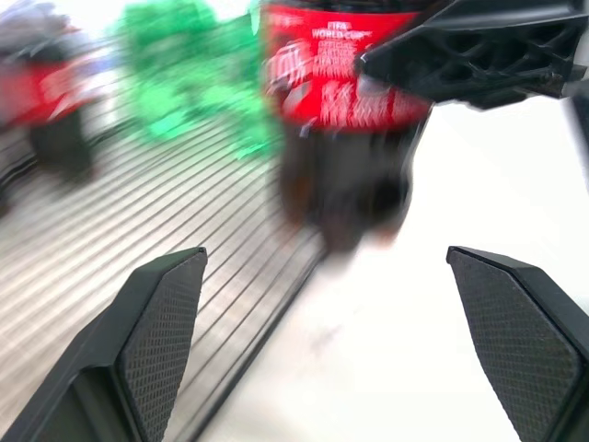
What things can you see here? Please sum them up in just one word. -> Bottles
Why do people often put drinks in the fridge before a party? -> To serve them cold.
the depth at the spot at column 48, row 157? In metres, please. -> 0.275
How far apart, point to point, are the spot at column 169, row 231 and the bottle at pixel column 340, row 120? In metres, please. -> 0.182
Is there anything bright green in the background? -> Yes, near the top left.
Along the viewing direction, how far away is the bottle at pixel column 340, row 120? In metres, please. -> 0.127
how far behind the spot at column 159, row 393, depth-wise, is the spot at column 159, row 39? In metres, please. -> 0.243
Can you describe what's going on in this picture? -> A dark gripper is close to a dark bottle with a red label, above a pale surface. To the left is a ridged or slatted grey surface, with another red-and-dark item and something bright green behind it. Much of the scene is blurred, and two dark gripper pads show at the bottom.
